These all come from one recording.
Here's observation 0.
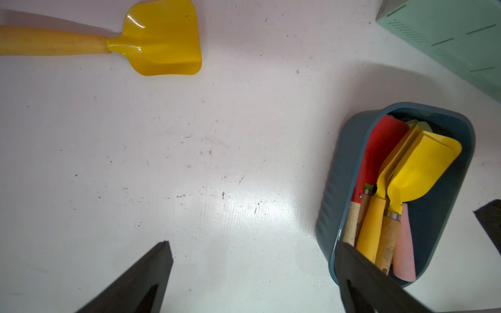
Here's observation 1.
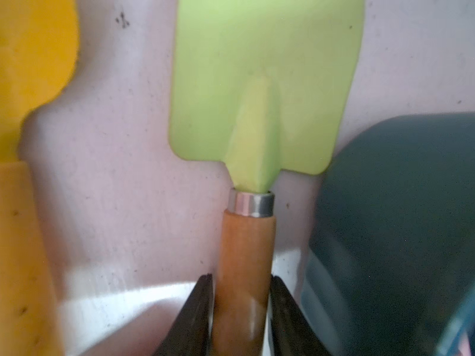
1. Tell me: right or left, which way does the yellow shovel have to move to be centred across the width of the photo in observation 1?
Right
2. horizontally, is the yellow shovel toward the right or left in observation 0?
Right
